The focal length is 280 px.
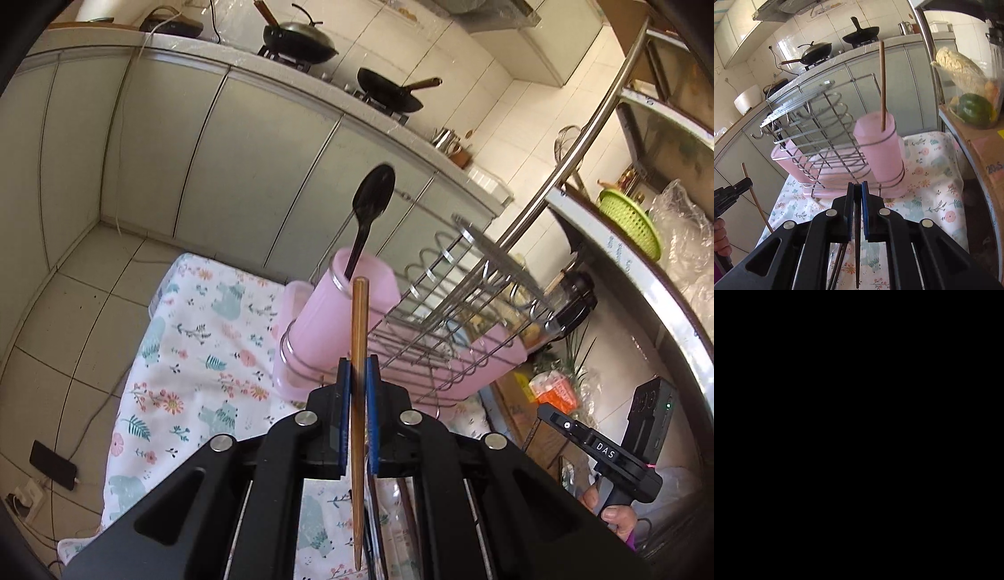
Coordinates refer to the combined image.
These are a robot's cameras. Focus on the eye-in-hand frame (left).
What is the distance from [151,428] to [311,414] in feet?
0.644

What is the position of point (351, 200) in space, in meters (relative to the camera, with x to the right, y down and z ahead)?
(-0.022, -0.329, 0.924)

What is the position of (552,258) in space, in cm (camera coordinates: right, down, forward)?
(69.9, -13.0, 80.6)

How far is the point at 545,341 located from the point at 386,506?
51.3 cm

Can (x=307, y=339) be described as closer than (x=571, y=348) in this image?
Yes

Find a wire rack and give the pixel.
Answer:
(468, 304)

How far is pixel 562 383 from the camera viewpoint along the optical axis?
518 millimetres

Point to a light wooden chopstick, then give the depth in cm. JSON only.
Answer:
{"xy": [358, 358], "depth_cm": 12.1}

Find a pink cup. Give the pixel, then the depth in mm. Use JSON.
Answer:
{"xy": [325, 319], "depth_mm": 232}

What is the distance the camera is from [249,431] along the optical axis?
8.88 inches

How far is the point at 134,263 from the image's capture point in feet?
2.475

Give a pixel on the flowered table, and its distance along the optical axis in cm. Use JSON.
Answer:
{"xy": [200, 348], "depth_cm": 25.2}

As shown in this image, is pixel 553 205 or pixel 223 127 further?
pixel 223 127

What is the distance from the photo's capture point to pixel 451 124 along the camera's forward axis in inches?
49.62

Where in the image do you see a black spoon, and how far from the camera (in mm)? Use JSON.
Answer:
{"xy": [372, 201], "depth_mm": 215}

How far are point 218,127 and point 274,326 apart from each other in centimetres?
71.4

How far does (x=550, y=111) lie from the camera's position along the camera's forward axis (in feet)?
2.783

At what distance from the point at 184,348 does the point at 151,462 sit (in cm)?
12.5

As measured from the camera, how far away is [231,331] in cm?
29.0

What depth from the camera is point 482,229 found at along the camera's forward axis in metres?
1.106

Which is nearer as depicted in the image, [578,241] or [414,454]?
[414,454]

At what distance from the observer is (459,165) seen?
3.913 feet
